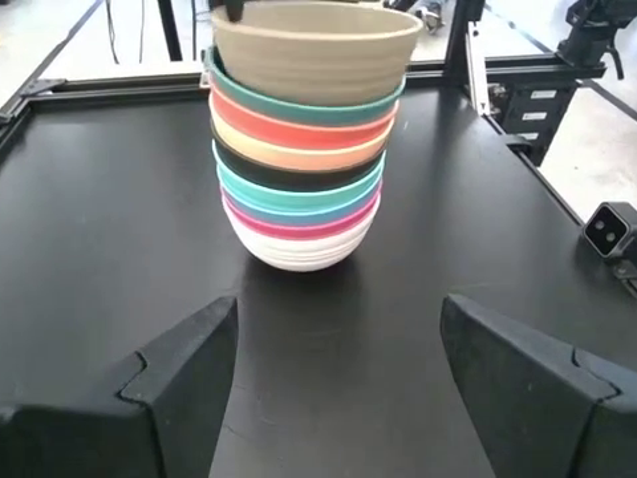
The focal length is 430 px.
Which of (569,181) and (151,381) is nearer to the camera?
(151,381)

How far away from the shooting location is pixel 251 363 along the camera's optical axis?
363 millimetres

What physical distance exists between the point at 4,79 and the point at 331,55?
353.9cm

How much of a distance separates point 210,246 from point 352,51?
0.28 m

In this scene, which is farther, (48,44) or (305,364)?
(48,44)

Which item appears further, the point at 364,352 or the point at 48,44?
the point at 48,44

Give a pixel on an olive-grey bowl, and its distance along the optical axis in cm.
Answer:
(312, 48), 24.9 cm

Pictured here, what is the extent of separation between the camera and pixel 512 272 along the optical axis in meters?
0.44

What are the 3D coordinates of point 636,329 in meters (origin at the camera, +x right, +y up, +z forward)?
(0.284, -0.082, 0.391)

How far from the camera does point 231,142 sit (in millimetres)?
319

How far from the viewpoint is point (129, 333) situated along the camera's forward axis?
15.08 inches

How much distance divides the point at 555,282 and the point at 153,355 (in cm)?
44.6

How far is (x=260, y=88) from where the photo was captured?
275mm

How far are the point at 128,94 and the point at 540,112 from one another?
75.5 centimetres

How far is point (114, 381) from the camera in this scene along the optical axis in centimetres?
6.2

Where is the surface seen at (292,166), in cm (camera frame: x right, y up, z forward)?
(-1.9, 5.2, 31.1)

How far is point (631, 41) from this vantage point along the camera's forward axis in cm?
349.6

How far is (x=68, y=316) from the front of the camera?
396 millimetres
